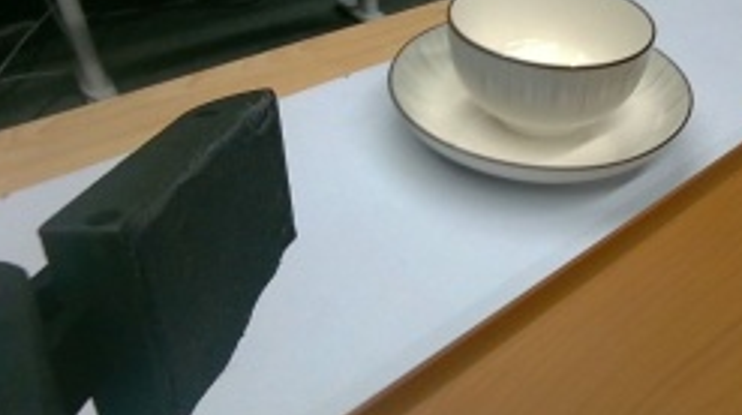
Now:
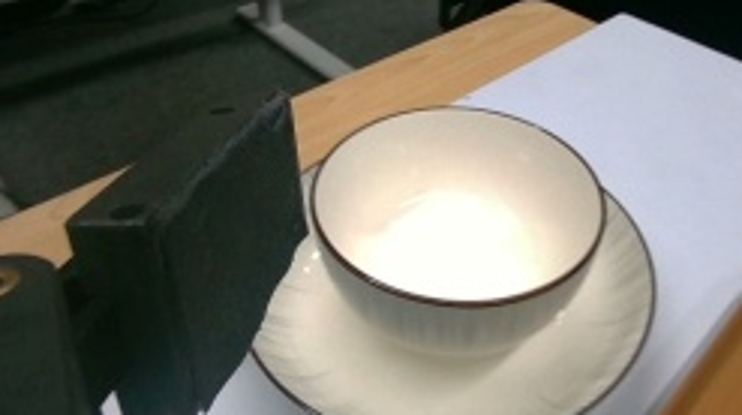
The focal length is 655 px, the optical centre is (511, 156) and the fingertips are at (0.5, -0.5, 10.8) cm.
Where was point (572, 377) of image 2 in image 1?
[626, 142]
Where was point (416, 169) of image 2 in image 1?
[515, 20]
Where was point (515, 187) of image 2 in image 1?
[592, 31]
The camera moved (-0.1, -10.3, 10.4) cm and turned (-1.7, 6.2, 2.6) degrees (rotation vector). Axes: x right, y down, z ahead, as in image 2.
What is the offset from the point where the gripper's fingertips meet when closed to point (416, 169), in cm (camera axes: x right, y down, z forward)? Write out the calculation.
Same point in image 1: (515, 20)
Lens distortion: small
With the camera's turn undone = (515, 20) rotated by (1.7, -6.2, -2.6) degrees = (437, 0)
Shift in y = 0 - 169 = -169 px
Pixels from centre = 0 - 156 = -156 px
Depth = (focal length * move down - pixels from centre * move ahead) / shift = (655 * (-10.3) - (-156) * 10.4) / (-169) = (-6746.5 - (-1622.4)) / (-169) = -5124.1 / (-169) = 30.3 cm
Right of the camera = (x - centre x) * depth / focal length = (416 - 511) * 30.3 / 655 = -4.4 cm
Down from the camera = (y - centre y) * depth / focal length = (169 - 156) * 30.3 / 655 = 0.6 cm
Offset = (right, down, depth) - fingertips = (-4.4, 0.6, 30.3) - (0.5, -0.5, 10.8) = (-4.9, 1.1, 19.5) cm
Between the fingers? no
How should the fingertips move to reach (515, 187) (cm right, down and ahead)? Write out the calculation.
Same point in image 1: (592, 31)
Lens distortion: small
With the camera's turn undone = (592, 31) rotated by (1.7, -6.2, -2.6) degrees = (515, 10)
Shift in y = 10 - 187 = -177 px
Pixels from centre = 10 - 156 = -146 px
Depth = (focal length * move down - pixels from centre * move ahead) / shift = (655 * (-10.3) - (-146) * 10.4) / (-177) = (-6746.5 - (-1518.4)) / (-177) = -5228.1 / (-177) = 29.5 cm
Right of the camera = (x - centre x) * depth / focal length = (515 - 511) * 29.5 / 655 = 0.2 cm
Down from the camera = (y - centre y) * depth / focal length = (187 - 156) * 29.5 / 655 = 1.4 cm
Offset = (right, down, depth) - fingertips = (0.2, 1.4, 29.5) - (0.5, -0.5, 10.8) = (-0.3, 1.9, 18.7) cm
Between the fingers? no
